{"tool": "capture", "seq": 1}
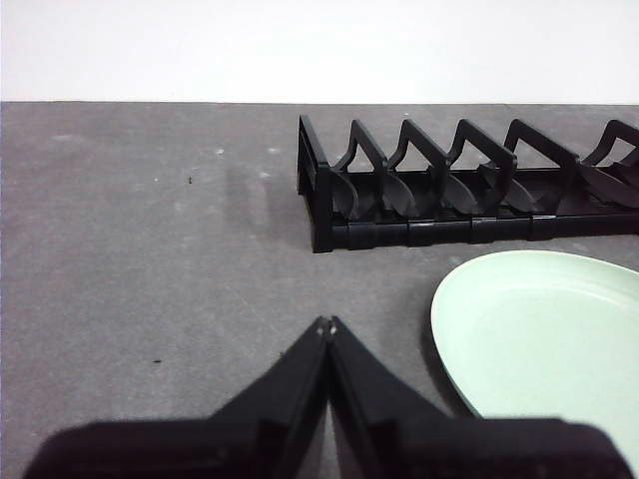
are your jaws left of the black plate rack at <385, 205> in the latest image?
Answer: Yep
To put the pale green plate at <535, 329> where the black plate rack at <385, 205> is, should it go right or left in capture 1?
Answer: Left
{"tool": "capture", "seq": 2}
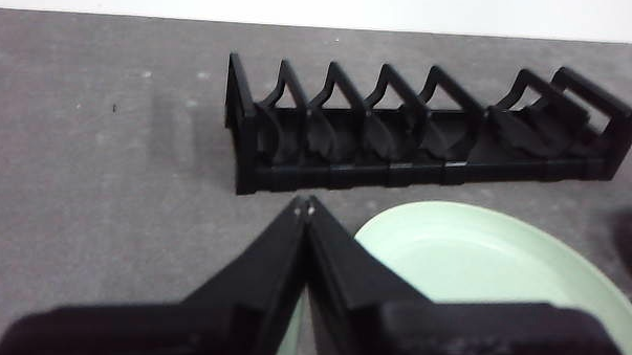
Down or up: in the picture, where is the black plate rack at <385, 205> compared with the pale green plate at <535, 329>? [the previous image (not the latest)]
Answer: Up
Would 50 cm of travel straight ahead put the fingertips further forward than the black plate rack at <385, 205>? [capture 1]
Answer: Yep
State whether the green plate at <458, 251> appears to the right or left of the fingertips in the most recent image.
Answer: Right
